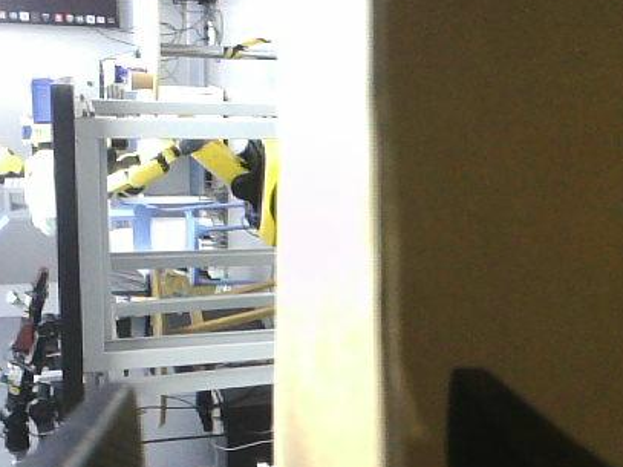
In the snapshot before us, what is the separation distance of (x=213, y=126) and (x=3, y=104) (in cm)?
482.9

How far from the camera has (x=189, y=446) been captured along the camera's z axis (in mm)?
3148

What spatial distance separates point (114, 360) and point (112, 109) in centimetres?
65.7

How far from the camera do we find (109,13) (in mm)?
6020

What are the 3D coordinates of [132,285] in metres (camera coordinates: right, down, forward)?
(-0.984, 0.286, 4.126)

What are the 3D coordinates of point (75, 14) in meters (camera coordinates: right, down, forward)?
(-1.871, -1.740, 5.973)

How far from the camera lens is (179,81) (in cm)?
592.8

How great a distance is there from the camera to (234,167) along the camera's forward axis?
385.8cm

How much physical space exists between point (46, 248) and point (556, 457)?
22.116 ft

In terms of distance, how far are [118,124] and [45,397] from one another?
2.618 feet

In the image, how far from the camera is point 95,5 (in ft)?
19.66

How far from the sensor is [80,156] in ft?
5.61

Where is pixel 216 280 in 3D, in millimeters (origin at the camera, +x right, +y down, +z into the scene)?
(-593, 297, 4703)

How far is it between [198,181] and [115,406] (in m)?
5.48

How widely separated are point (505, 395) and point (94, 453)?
0.184 feet

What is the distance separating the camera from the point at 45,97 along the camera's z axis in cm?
227.7

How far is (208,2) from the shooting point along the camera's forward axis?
605.6 cm

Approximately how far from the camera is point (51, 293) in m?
2.68
